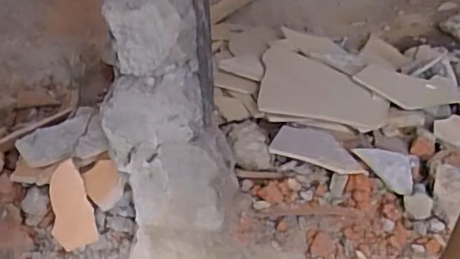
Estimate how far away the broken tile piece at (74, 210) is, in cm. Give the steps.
Endpoints: (62, 162), (77, 248)
Physical size ≈ 15.2 cm
Apparent size = sqrt((77 - 62)^2 + (248 - 162)^2) = 87 px
Focal length ≈ 540 px
Depth = focal length * physical size / apparent size = 540 * 15.2 / 87 = 94.3 cm
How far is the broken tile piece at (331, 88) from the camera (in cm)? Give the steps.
Endpoints: (260, 83), (388, 106)
Physical size ≈ 26.4 cm
Apparent size = sqrt((388 - 260)^2 + (106 - 83)^2) = 130 px
Depth = focal length * physical size / apparent size = 540 * 26.4 / 130 = 109.7 cm
